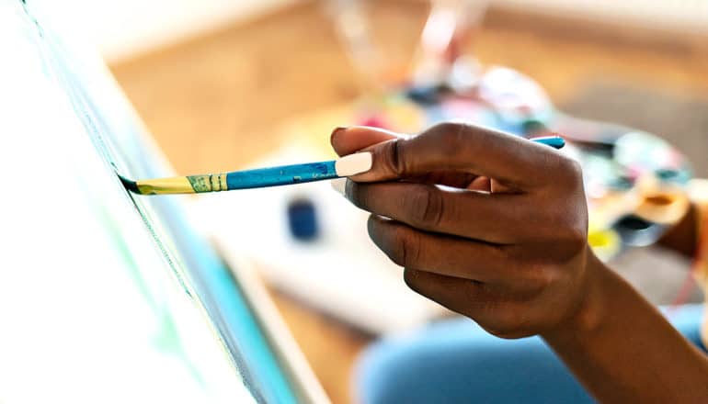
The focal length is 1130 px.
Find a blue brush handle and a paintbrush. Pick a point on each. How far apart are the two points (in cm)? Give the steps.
Blue brush handle: at (316, 172), depth ≈ 46.0 cm
Paintbrush: at (273, 176), depth ≈ 45.7 cm
Gap across the image ≈ 1.8 cm
Depth gap = 46.0 - 45.7 = 0.3 cm
Distance = sqrt(gap across the image^2 + depth gap^2) = sqrt(1.8^2 + 0.3^2) = 1.8 cm
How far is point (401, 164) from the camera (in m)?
0.454
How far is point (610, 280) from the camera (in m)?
0.526
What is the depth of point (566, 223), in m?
0.465
